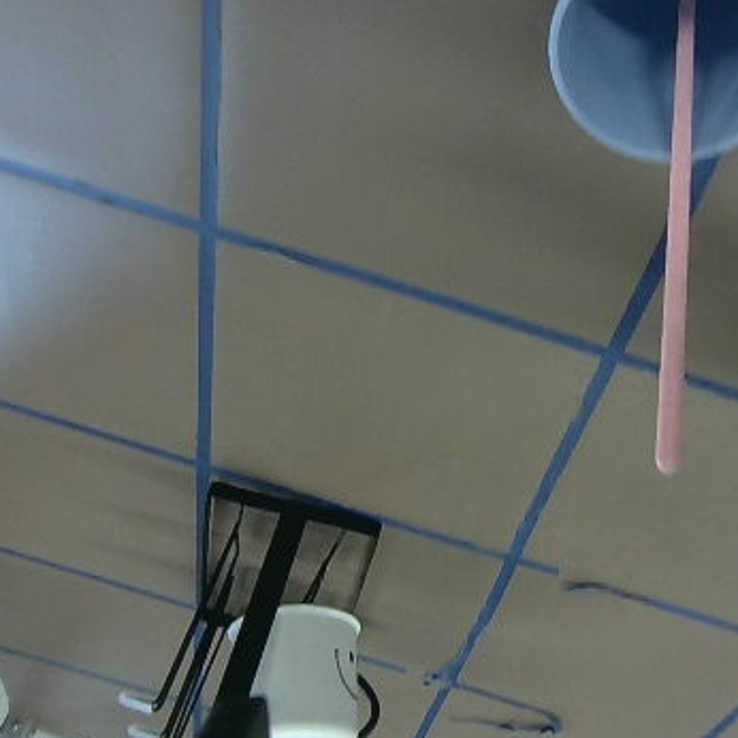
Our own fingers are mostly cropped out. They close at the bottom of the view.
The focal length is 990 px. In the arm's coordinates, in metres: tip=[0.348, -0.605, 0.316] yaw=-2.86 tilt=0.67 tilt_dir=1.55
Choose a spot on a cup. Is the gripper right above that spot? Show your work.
Cup: pixel (679, 26)
Going straight down, the gripper lands at: (688, 39)
Offset right in the picture ≈ -0.004 m
Offset up in the picture ≈ 0.000 m
Picture right, in the arm's axes = (cos(yaw), sin(yaw)) = (cos(-2.86), sin(-2.86)) = (-0.961, -0.278)
Picture up, in the arm's axes = (-sin(yaw), cos(yaw)) = (0.278, -0.961)
Move = offset right × picture right + offset up × picture up = -0.004 × (-0.961, -0.278) + 0.000 × (0.278, -0.961) = (0.004, 0.001) m
Target = tip + move = (0.348, -0.605) + (0.004, 0.001) = (0.352, -0.604) m
Length of the move = √(0.004² + 0.001²) = 0.004 m
Lined up (within 0.02 m)? 0.004 < 0.02, so yes
